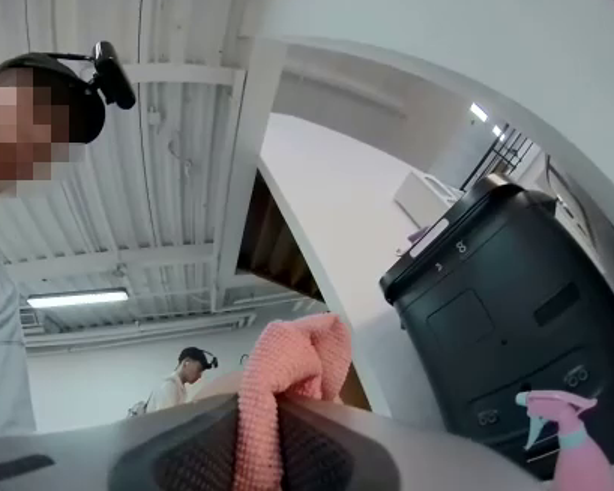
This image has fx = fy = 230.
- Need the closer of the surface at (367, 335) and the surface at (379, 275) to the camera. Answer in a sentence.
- The surface at (367, 335) is nearer the lens.
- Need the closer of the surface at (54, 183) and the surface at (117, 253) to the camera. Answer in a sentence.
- The surface at (54, 183) is nearer the lens.
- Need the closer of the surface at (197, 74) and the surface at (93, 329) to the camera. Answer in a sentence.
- The surface at (197, 74) is nearer the lens.
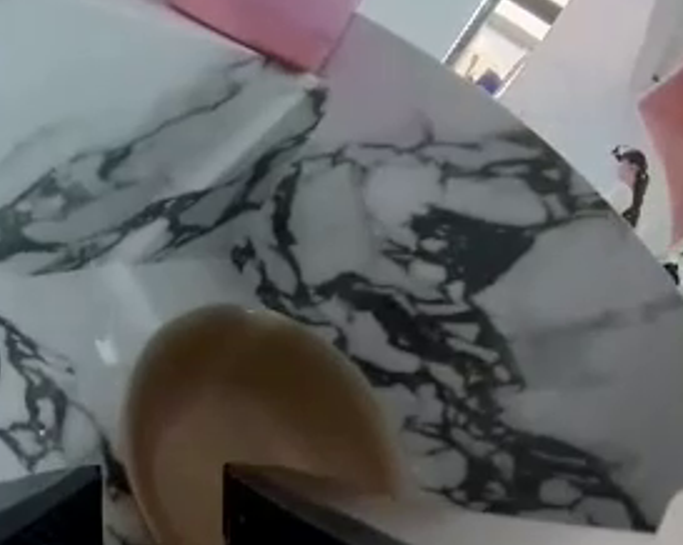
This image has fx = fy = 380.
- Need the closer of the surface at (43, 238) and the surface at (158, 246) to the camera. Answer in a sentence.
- The surface at (43, 238) is nearer the lens.
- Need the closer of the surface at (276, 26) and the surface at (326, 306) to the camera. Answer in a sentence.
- The surface at (276, 26) is nearer the lens.
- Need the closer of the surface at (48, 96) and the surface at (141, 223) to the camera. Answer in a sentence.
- The surface at (48, 96) is nearer the lens.
